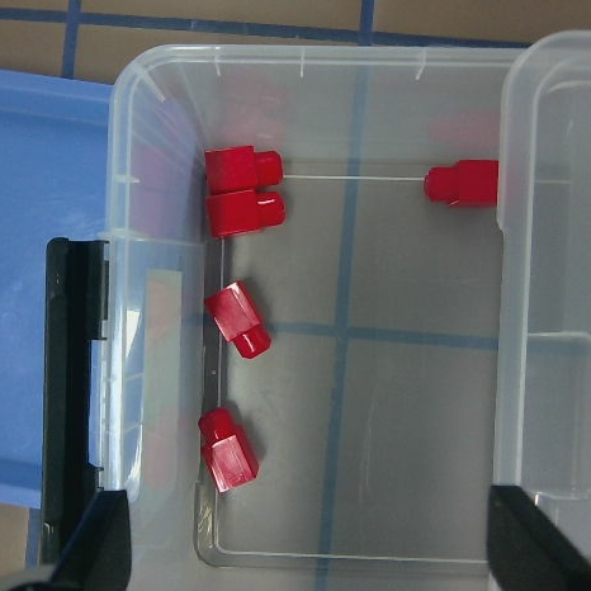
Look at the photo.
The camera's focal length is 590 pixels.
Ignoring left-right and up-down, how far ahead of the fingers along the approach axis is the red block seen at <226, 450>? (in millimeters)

Approx. 271 mm.

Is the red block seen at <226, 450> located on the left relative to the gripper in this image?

Yes.

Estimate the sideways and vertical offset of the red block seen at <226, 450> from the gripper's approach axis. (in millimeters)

39 mm left / 95 mm down.

